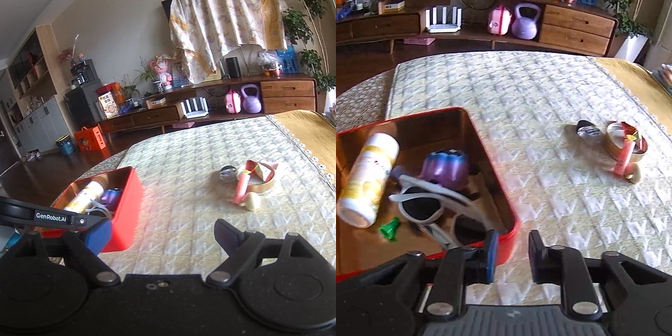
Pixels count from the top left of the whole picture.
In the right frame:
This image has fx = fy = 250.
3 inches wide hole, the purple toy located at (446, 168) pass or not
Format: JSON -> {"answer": true}
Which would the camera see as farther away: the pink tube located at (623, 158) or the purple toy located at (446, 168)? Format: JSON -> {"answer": "pink tube"}
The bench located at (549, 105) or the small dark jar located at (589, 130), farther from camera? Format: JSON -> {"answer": "bench"}
